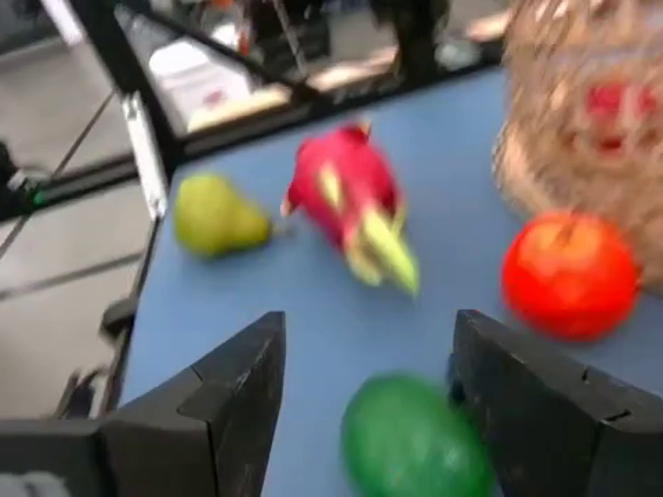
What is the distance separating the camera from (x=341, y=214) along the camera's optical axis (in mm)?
337

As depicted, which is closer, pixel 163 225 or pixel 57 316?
pixel 163 225

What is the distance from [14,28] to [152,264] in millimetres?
5959

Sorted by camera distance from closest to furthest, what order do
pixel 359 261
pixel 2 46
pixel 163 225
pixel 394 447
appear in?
pixel 394 447 → pixel 359 261 → pixel 163 225 → pixel 2 46

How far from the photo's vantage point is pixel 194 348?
352 mm

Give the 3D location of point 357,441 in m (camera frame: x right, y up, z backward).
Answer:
(0.012, -0.091, -0.211)

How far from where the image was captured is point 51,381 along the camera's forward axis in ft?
5.109

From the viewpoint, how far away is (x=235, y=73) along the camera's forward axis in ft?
7.153

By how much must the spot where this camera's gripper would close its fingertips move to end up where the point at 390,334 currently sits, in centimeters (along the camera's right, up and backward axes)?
(3.2, -4.2, -20.8)

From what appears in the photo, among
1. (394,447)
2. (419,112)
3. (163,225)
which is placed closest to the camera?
(394,447)

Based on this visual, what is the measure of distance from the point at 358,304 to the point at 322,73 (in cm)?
48.1

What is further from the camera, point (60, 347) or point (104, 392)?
point (60, 347)

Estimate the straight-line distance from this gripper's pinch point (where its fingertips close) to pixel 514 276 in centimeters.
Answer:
19.3

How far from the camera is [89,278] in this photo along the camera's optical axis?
6.477ft

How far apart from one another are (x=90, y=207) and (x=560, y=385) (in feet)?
9.231

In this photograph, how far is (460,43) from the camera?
607 millimetres

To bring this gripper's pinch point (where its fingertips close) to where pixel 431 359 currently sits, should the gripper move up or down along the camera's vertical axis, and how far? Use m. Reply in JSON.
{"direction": "down", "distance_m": 0.054}

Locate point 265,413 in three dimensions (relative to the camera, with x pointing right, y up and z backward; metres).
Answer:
(-0.012, -0.031, -0.084)

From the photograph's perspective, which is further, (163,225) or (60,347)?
(60,347)

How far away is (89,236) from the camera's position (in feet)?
7.418

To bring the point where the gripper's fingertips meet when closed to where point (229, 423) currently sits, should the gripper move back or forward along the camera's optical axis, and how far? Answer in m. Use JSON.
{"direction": "back", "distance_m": 0.045}

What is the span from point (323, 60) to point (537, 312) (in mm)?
3199

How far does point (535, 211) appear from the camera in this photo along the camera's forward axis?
363 mm

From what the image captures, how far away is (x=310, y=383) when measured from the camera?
0.996 feet

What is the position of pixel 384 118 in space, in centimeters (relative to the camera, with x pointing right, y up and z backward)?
(6.7, 16.4, -56.4)

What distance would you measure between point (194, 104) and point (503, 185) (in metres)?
2.054
